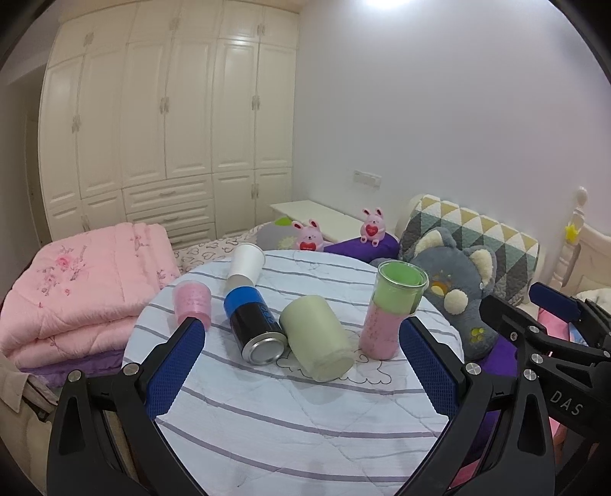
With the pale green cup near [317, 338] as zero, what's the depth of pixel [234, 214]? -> 182.7 centimeters
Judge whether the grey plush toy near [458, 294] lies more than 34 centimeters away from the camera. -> Yes
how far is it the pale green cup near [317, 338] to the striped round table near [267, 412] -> 11.1 centimeters
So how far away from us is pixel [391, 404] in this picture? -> 23.3 centimeters
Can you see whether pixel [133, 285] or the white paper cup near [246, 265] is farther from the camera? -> Pixel [133, 285]
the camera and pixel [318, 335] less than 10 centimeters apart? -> No
